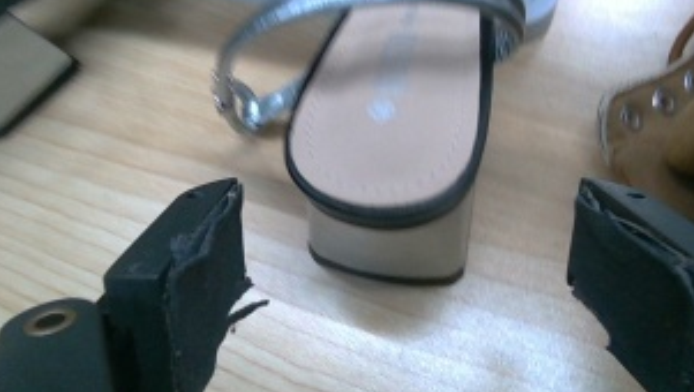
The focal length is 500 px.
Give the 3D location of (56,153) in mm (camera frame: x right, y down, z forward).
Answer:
(-119, -18, 208)

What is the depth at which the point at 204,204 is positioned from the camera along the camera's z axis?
8.6cm

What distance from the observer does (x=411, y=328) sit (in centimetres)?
15.4

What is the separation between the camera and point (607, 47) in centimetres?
20.1

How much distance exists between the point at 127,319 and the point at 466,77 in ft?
0.34

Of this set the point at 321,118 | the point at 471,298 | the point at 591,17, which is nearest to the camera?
the point at 321,118

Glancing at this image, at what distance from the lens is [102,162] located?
0.664ft

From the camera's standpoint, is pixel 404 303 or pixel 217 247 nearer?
pixel 217 247

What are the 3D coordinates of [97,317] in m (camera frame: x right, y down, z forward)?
(-0.032, 0.015, 0.065)

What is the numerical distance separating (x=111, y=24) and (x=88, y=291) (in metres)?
0.14

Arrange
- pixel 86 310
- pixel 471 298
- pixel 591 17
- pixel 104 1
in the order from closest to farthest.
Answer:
pixel 86 310
pixel 471 298
pixel 591 17
pixel 104 1

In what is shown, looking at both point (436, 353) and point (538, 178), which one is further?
point (538, 178)

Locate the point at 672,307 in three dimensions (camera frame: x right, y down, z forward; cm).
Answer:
(4.5, 1.5, 6.8)

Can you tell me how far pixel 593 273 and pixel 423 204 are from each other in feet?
0.14

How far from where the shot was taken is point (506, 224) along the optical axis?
0.549 ft

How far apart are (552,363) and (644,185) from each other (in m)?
0.07

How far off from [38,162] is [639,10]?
0.26m

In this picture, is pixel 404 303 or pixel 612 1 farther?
pixel 612 1

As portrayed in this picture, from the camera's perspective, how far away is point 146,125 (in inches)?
8.26

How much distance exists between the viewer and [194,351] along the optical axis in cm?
7.4

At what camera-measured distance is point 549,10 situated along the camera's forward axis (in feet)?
0.66

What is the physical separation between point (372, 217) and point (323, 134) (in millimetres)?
27

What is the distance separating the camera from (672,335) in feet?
0.23
